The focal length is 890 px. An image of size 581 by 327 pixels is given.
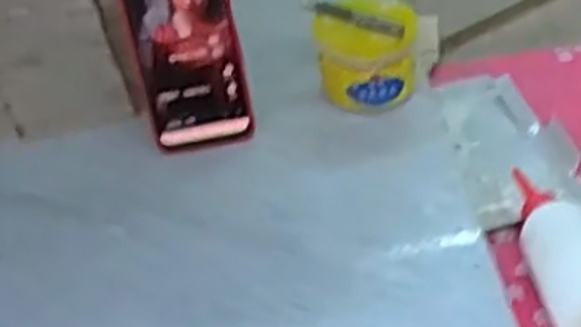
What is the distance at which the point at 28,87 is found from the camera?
70.5 cm

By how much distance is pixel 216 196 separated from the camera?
2.180 feet

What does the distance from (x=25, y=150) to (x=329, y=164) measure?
0.801 feet

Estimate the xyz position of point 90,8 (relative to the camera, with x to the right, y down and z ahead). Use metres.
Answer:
(-0.147, -0.113, 0.683)

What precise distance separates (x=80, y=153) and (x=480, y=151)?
1.026ft

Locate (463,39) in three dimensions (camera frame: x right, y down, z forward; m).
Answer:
(0.156, -0.111, 0.807)

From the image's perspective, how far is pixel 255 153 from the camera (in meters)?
0.693

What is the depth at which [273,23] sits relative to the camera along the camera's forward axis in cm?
75.8

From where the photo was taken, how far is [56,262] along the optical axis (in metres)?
0.630

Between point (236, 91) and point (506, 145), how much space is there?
21.5cm

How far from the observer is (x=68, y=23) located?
0.686 m

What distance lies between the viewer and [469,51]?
79.3 centimetres

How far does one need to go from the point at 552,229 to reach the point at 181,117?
0.969ft

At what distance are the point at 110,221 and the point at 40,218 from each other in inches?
2.05

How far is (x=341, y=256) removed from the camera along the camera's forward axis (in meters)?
0.609

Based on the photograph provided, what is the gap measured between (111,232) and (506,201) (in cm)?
28.8

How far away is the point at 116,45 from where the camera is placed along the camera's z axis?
0.697 metres

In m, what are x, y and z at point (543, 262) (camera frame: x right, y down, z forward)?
(0.163, 0.064, 0.563)
